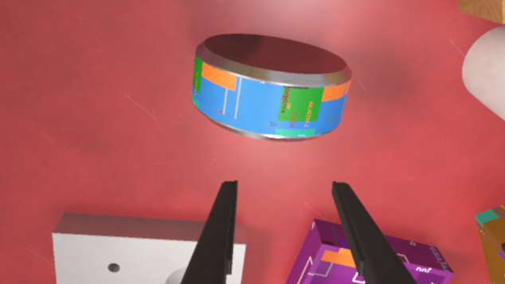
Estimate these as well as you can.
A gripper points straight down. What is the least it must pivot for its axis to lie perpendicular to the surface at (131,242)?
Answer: 1°.
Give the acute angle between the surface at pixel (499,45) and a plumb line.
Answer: 4°.
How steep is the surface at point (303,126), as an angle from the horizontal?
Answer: 18°.
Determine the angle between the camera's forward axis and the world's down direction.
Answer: 27°.
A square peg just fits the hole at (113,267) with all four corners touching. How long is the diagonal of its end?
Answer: 0.009 m.
